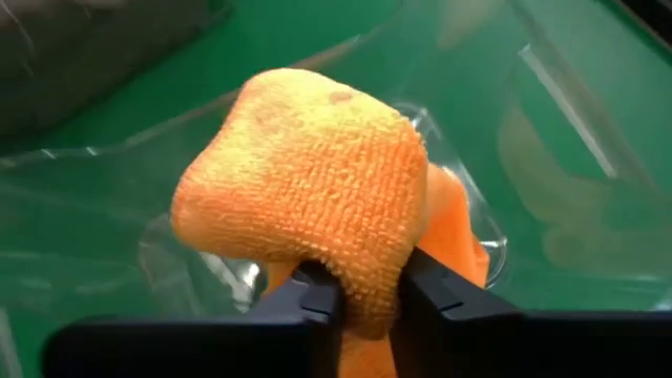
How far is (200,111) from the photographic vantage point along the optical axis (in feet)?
0.845

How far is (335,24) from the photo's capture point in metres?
0.279

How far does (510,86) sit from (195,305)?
288mm

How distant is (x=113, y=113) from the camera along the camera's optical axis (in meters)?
0.255

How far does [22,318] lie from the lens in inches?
8.75

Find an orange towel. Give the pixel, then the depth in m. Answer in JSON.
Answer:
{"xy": [310, 194], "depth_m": 0.083}

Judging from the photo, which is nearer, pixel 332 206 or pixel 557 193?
pixel 332 206

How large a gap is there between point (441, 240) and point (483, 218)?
16.3 cm

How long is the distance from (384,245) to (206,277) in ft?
0.620

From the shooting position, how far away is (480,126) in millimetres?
264

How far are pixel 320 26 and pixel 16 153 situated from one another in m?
0.244

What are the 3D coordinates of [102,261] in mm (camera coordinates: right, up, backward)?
(-159, -50, -232)

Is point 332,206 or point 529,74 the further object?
point 529,74

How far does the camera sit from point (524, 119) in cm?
26.7

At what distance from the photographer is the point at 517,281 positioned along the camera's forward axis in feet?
0.782

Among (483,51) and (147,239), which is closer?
(147,239)

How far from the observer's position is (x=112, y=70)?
24.0 cm

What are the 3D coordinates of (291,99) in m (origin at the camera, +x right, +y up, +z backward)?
(-0.012, 0.026, -0.099)
